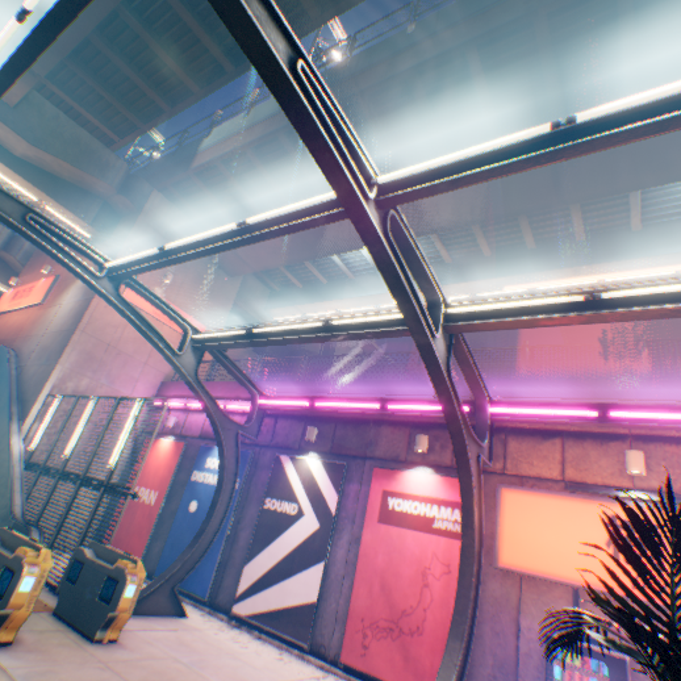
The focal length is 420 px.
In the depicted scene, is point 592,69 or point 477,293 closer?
point 592,69

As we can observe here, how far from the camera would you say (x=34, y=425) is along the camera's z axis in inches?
579

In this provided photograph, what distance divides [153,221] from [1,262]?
15.9 meters

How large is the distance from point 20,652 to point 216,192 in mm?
17570

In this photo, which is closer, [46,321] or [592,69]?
[592,69]

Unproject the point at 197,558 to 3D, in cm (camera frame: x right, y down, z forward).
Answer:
(-386, 584, 1135)

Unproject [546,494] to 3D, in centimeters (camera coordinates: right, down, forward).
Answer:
(424, 319, 898)

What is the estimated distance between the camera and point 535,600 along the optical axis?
853cm

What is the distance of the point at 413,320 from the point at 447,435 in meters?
5.21

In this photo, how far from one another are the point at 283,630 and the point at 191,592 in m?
3.59

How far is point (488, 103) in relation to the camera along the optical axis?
41.8ft

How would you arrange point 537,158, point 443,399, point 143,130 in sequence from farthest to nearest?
point 143,130 → point 443,399 → point 537,158

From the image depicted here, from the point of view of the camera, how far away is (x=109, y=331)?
1709cm

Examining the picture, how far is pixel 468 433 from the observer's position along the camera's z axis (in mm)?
8498

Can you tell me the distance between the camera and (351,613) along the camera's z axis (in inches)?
393

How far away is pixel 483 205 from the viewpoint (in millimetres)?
14629

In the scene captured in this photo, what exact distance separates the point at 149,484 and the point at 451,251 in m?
16.0

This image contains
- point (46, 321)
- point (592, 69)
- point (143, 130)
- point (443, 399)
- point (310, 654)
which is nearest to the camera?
point (443, 399)

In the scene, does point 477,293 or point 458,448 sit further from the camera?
point 477,293

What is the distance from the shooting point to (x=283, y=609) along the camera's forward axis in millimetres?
10865

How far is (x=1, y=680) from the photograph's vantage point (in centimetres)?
545

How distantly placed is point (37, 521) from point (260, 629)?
6.80 m

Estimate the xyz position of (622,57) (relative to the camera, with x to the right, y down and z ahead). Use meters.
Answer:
(7.28, -7.35, 10.98)
